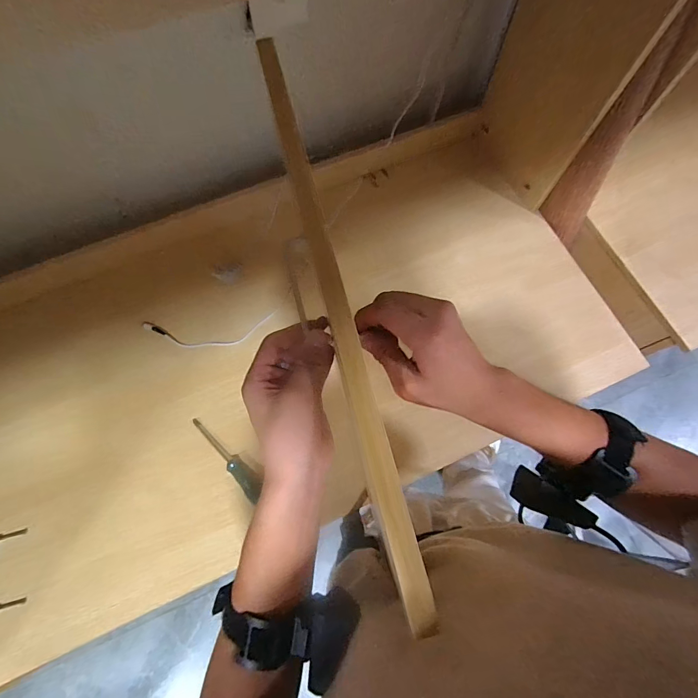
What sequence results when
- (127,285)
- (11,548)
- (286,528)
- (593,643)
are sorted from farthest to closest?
(127,285)
(11,548)
(286,528)
(593,643)

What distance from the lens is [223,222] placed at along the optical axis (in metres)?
0.877

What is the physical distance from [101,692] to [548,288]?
1.607 meters

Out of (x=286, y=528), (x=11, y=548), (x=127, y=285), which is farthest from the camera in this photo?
(x=127, y=285)

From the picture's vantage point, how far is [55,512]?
0.612m

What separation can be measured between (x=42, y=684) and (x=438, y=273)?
1624mm

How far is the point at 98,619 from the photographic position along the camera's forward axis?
0.580 meters

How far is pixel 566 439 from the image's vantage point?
1.011 ft

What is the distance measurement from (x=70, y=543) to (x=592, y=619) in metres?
0.706

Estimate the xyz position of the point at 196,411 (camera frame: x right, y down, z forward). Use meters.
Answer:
(-0.256, 0.105, 0.659)

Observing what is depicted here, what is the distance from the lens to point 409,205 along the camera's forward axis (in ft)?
2.622

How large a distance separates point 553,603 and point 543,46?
2.519 feet

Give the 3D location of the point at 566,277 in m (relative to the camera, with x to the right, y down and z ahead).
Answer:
(0.399, -0.131, 0.716)

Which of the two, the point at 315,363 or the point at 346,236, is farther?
the point at 346,236

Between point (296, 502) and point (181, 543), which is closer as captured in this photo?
point (296, 502)

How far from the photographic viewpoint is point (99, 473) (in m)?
0.628

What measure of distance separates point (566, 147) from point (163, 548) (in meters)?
0.931

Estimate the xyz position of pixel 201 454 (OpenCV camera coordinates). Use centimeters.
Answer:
(-24.4, 17.5, 64.8)

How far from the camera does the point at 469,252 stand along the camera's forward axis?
2.503 feet

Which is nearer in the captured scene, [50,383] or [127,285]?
[50,383]

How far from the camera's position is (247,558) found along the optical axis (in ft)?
0.974

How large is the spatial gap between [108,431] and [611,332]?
0.869m

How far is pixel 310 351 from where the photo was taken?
30.5 cm
